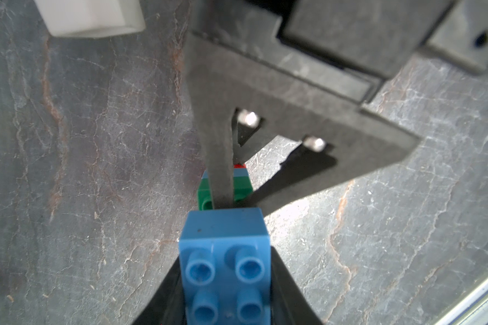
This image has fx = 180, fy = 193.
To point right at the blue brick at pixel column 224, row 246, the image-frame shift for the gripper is up.
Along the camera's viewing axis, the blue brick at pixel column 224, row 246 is 6.9cm out.
